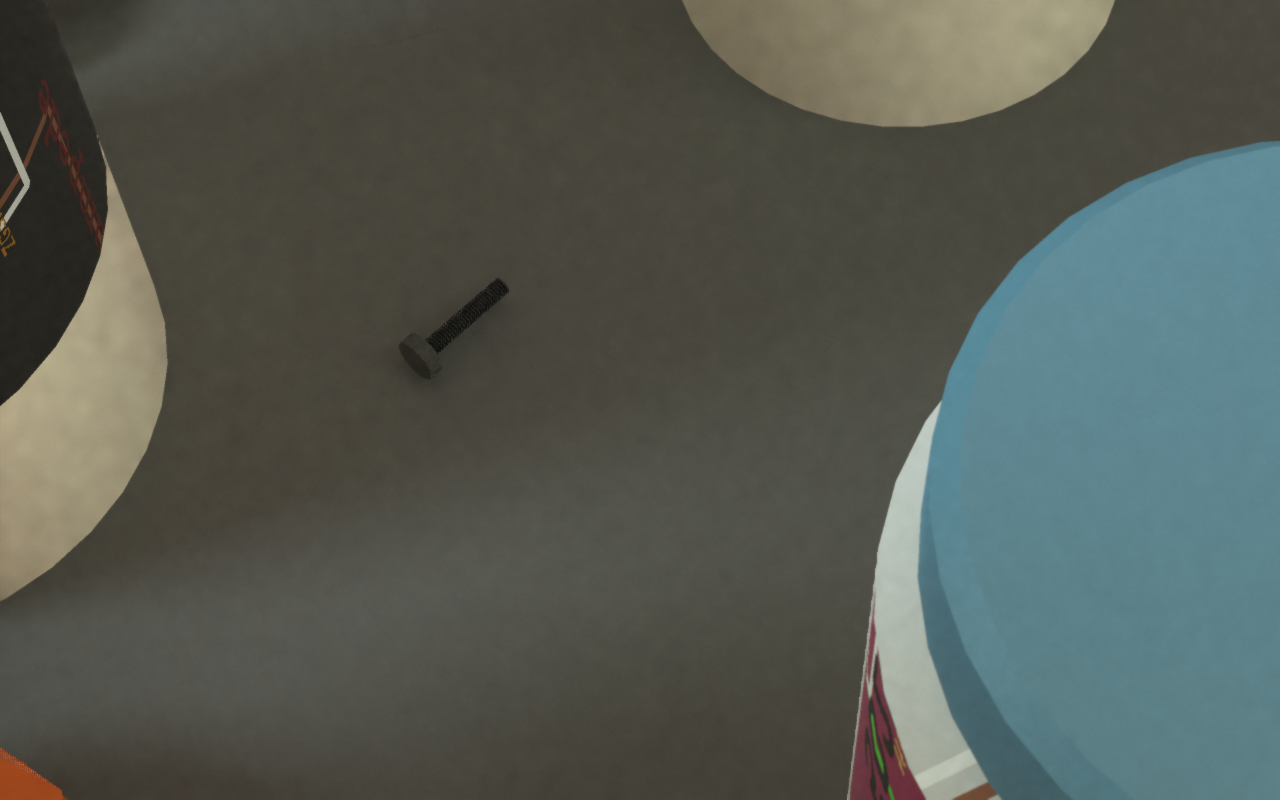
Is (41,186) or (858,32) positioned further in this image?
(858,32)

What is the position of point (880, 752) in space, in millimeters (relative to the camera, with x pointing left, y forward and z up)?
(-19, 180, -28)

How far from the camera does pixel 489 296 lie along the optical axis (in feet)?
1.143

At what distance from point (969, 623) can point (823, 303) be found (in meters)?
0.199

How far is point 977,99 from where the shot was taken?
0.365 meters

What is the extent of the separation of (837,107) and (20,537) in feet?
0.473

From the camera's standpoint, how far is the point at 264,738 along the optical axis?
12.46 inches

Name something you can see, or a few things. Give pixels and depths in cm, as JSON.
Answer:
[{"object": "bolt", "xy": [430, 347], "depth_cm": 34.1}]

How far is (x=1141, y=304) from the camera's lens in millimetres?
166

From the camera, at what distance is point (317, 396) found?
1.133ft

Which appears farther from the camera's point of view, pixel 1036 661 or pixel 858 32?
pixel 858 32

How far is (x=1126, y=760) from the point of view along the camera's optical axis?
148 mm

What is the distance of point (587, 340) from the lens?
349 millimetres

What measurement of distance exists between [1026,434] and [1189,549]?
0.046 ft

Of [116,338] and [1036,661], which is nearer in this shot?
[1036,661]

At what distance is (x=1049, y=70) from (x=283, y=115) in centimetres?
12.5

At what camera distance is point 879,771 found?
183 mm

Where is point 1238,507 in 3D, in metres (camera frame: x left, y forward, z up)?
(-0.041, 0.157, -0.007)
